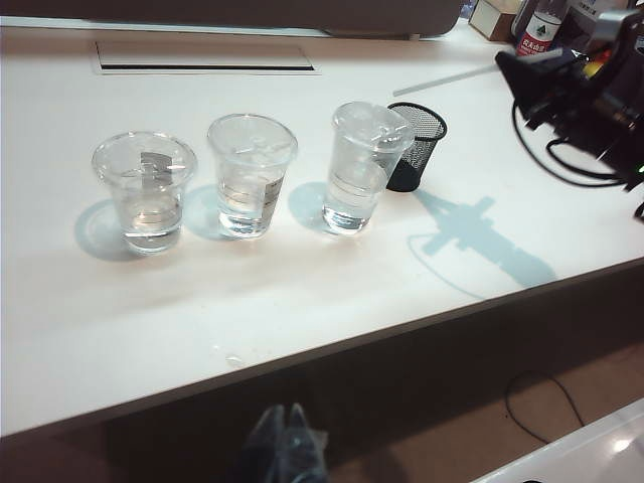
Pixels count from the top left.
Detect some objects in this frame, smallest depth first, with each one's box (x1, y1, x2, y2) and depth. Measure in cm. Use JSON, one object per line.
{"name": "clear plastic cup", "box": [92, 132, 196, 255], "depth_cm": 45.1}
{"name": "clear plastic cup", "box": [208, 114, 298, 237], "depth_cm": 48.1}
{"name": "clear plastic cup", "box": [323, 102, 415, 234], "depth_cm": 49.9}
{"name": "black mesh pen holder", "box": [386, 103, 447, 192], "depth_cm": 65.2}
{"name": "plastic bottle", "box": [516, 0, 568, 55], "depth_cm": 107.6}

